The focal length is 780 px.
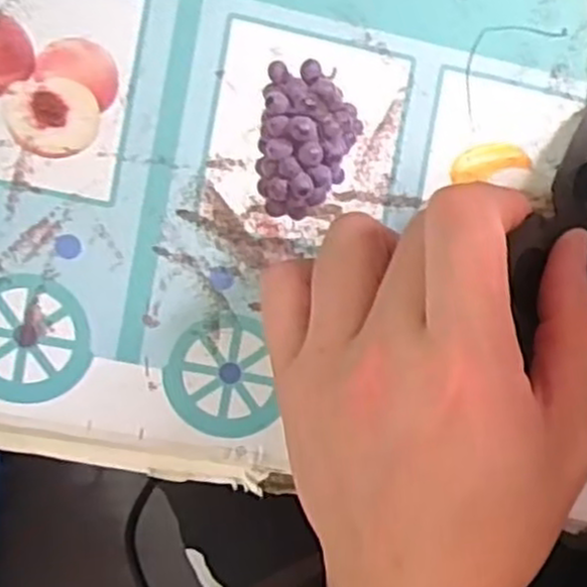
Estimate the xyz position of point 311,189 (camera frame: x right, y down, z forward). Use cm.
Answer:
(0.8, -3.3, 27.2)

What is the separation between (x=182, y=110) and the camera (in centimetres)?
27.8

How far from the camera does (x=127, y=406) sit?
10.51 inches

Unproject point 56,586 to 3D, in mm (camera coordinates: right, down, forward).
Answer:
(-315, 403, 1085)

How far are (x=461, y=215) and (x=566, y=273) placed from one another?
5.8 centimetres

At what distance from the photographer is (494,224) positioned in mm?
202

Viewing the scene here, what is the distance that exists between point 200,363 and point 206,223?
0.046 meters

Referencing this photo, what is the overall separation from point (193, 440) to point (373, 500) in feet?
0.240

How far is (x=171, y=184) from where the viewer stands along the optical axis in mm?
275

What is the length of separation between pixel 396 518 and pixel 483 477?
31mm

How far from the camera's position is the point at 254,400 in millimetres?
265

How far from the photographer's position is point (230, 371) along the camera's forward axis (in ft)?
0.879

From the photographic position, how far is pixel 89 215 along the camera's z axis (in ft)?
0.903

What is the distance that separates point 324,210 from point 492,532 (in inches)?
4.78

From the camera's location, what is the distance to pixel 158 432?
267 mm

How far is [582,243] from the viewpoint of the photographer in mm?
243

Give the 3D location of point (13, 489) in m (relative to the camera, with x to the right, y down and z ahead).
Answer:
(-0.330, 0.244, 0.991)

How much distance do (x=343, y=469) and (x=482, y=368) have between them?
0.055 metres
